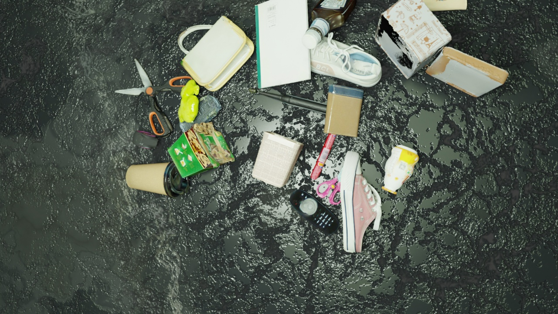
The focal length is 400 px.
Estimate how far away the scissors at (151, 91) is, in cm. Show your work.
Opposite edges: (181, 75), (159, 137)
Actual size across the line of sight ≈ 16.7 cm
Size in the image = √((181 - 159)² + (137 - 75)²) = 66 px
Distance from the camera = focal length × actual size / size in the image = 400 × 16.7 / 66 = 101.2 cm
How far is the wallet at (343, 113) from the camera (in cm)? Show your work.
Opposite edges: (346, 86), (339, 134)
Actual size across the line of sight ≈ 11.4 cm
Size in the image = √((346 - 339)² + (134 - 86)²) = 49 px
Distance from the camera = focal length × actual size / size in the image = 400 × 11.4 / 49 = 93.1 cm
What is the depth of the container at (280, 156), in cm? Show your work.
Opposite edges: (283, 136), (266, 183)
Actual size across the line of sight ≈ 12.0 cm
Size in the image = √((283 - 266)² + (183 - 136)²) = 50 px
Distance from the camera = focal length × actual size / size in the image = 400 × 12.0 / 50 = 96.0 cm
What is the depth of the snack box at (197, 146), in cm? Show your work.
Opposite edges: (174, 163), (223, 137)
Actual size across the line of sight ≈ 13.6 cm
Size in the image = √((223 - 174)² + (163 - 137)²) = 55 px
Distance from the camera = focal length × actual size / size in the image = 400 × 13.6 / 55 = 98.9 cm
